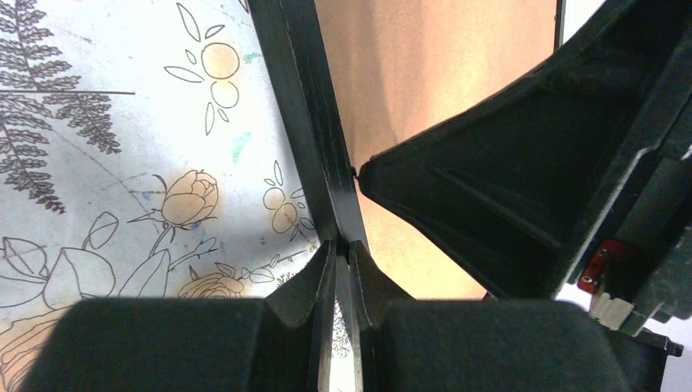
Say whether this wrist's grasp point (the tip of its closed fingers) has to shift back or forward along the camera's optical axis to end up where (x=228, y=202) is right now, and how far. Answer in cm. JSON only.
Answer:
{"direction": "back", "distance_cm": 3.0}

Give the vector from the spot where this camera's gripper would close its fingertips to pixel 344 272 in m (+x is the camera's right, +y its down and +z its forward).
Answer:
(0.001, 0.014, 0.009)

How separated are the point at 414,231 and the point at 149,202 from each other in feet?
0.46

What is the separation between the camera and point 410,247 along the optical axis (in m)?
0.20

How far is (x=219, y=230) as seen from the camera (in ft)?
0.39

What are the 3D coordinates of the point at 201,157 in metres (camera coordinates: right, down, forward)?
(-0.046, -0.013, 0.110)

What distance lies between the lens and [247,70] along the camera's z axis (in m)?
0.12

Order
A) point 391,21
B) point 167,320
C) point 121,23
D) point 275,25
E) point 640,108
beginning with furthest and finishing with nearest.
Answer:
point 391,21 → point 275,25 → point 121,23 → point 640,108 → point 167,320

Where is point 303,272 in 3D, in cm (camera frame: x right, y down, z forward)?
(-1.3, 2.1, 10.3)

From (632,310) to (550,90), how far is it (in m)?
0.06

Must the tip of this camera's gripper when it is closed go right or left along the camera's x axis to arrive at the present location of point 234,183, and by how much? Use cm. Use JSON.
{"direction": "left", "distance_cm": 3.7}

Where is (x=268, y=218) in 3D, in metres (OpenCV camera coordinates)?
(-0.030, 0.007, 0.133)

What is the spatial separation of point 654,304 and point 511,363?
8.0 cm

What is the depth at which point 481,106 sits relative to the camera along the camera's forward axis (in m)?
0.10

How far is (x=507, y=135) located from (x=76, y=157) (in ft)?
0.37

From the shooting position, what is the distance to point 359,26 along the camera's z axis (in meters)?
0.14

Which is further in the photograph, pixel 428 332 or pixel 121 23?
pixel 121 23

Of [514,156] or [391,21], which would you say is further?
[391,21]

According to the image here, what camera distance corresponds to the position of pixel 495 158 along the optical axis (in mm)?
103

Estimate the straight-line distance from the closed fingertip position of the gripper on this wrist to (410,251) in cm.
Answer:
6.5

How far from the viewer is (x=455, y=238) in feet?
0.39

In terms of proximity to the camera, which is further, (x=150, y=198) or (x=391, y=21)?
(x=391, y=21)

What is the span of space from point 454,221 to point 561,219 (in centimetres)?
3.3

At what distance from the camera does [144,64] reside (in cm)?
9.3

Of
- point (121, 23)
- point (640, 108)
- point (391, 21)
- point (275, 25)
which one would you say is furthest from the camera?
point (391, 21)

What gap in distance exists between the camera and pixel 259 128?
0.405 feet
